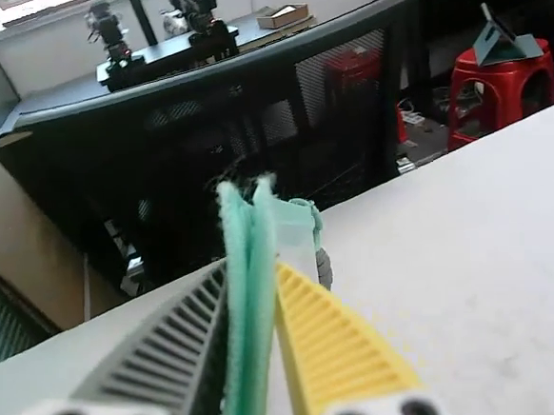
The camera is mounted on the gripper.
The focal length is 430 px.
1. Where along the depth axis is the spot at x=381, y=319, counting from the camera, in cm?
Close to 36.0 cm.
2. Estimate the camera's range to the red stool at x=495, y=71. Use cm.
About 171.0 cm.
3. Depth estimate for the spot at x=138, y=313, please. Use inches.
Roughly 18.7 in.
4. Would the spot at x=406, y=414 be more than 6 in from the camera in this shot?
no
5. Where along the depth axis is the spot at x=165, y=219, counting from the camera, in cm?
Approximately 63.8 cm.
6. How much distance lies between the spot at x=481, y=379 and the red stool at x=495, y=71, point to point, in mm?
Looks like 1730 mm.
